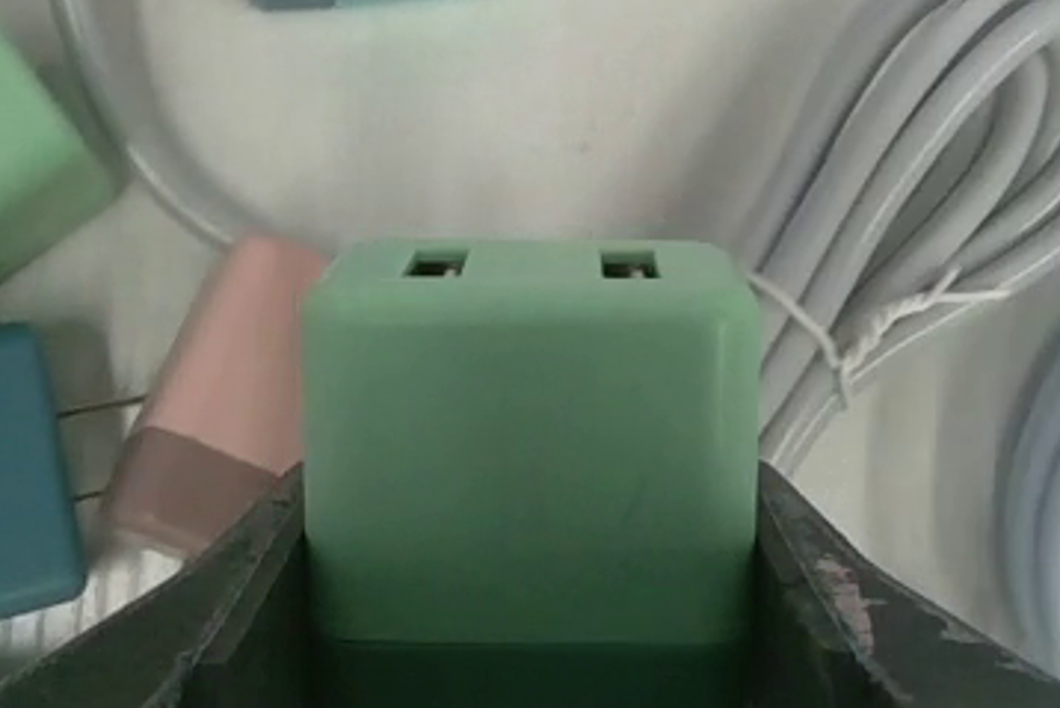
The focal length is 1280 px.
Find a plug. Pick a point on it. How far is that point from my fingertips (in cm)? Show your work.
Where the fingertips would meet: at (536, 491), depth ~ 14.9 cm
Plug: at (528, 368), depth ~ 11.1 cm
Ahead = object depth - fingertip depth = 11.1 - 14.9 = -3.8 cm
Right of the fingertips ~ 0.0 cm
Down from the fingertips ~ -1.5 cm
Total distance = sqrt(ahead**2 + right**2 + down**2) = sqrt((-3.8)**2 + 0.0**2 + (-1.5)**2) = 4.1 cm
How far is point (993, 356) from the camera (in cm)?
23.0
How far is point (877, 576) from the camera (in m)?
0.106
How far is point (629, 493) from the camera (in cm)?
11.3
